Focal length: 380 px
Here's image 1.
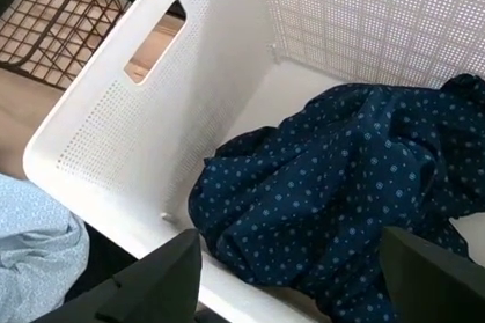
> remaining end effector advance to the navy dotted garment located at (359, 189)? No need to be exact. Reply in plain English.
Approx. 17 cm.
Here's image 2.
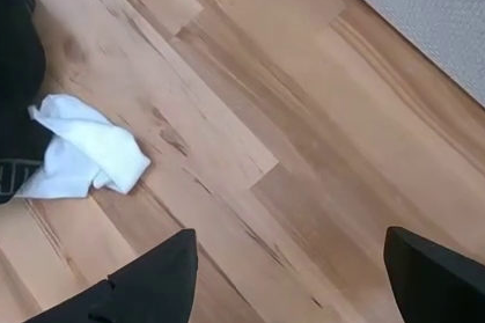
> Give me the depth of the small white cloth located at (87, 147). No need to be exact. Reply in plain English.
About 29 cm from the camera.
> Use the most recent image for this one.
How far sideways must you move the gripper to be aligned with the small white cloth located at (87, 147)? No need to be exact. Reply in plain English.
Roughly 15 cm left.
